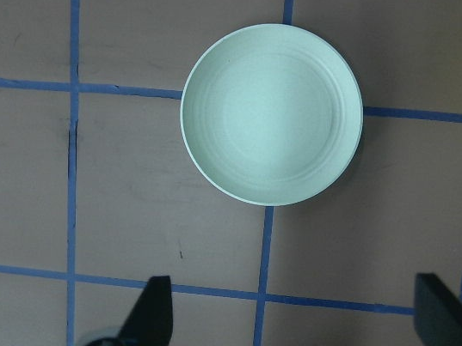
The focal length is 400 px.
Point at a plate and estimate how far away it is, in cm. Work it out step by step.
Location: (271, 103)
Edge pixels: (181, 115), (362, 115)
Apparent size = 362 − 181 = 181 px
True size ≈ 20.0 cm
Distance = focal length × true size / apparent size = 400 × 20.0 / 181 = 44.2 cm
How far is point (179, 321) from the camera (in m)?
0.505
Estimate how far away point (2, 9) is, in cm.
46.2
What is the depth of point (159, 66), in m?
0.461
